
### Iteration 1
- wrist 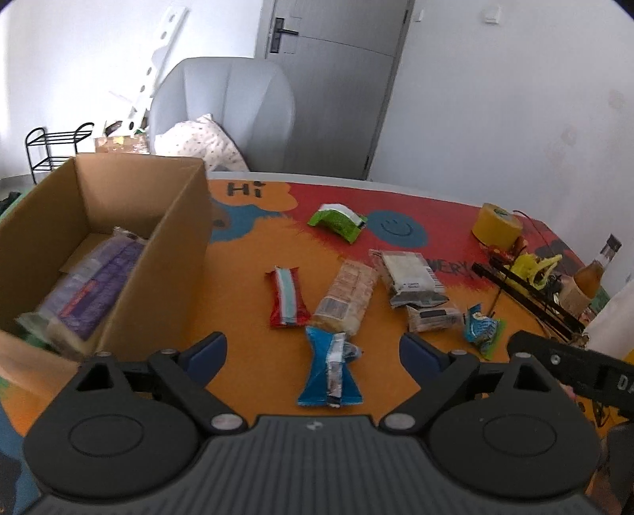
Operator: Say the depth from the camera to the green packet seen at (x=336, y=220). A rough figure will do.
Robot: 358 mm

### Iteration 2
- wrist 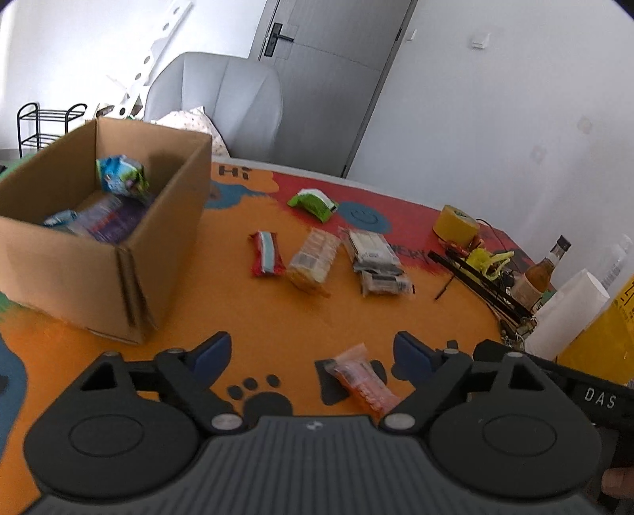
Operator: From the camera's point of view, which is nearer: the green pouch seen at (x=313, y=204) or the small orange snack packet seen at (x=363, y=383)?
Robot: The small orange snack packet
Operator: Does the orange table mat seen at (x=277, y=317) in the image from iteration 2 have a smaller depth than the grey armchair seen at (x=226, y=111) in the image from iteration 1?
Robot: Yes
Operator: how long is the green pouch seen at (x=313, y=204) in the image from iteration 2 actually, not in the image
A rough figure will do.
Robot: 61 mm
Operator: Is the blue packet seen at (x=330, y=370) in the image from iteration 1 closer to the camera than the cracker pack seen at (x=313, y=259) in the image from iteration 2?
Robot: Yes
